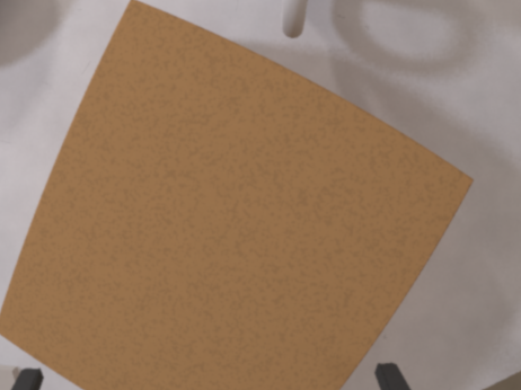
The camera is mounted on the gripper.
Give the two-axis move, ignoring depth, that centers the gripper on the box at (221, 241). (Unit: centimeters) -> right by 0.5 centimetres, up by 0.8 centimetres
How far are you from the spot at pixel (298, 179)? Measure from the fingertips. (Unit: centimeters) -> about 8.1 centimetres
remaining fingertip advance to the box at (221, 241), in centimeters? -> about 6.3 centimetres
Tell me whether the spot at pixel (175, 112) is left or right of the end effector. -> left
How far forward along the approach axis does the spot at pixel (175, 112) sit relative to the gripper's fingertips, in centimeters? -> about 8.3 centimetres
